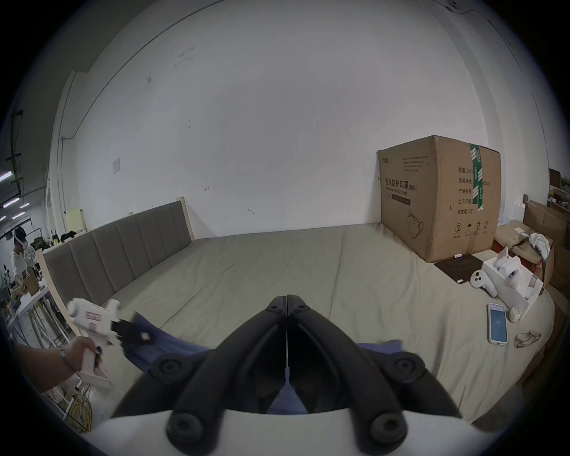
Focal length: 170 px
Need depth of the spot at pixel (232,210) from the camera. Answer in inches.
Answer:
Around 48.5in.
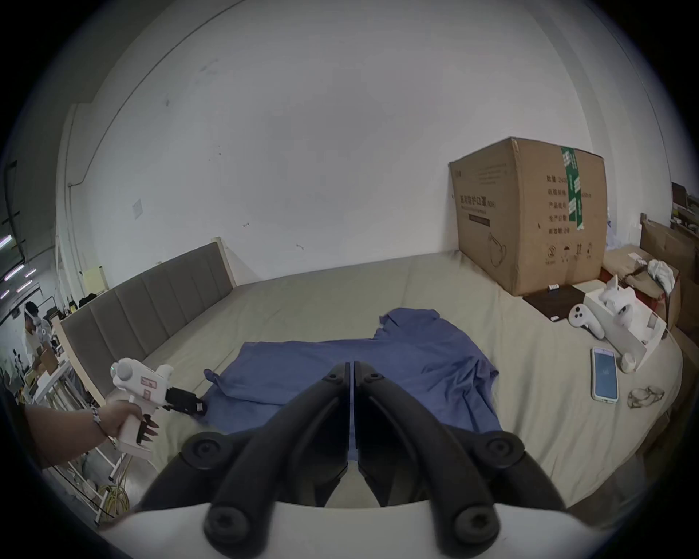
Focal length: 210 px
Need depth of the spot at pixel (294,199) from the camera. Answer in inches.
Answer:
Around 44.1in.
